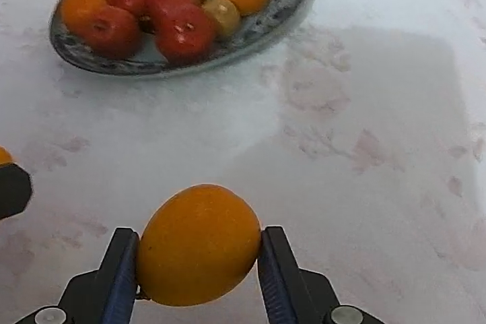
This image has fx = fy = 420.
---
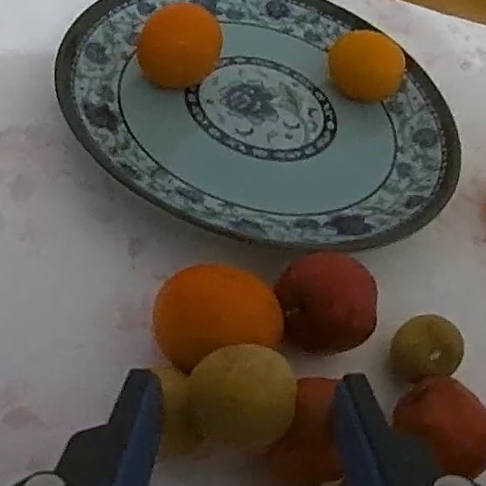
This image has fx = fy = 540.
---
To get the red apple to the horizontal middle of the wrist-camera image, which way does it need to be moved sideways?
left

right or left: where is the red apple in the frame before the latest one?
left

